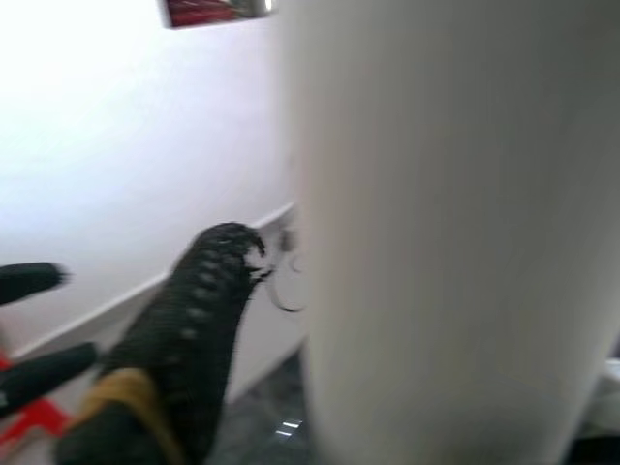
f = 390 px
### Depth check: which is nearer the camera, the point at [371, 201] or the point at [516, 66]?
the point at [516, 66]

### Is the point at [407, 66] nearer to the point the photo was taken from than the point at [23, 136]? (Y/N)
Y

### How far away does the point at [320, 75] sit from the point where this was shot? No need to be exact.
roughly 11 cm

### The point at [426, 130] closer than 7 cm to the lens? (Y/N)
N

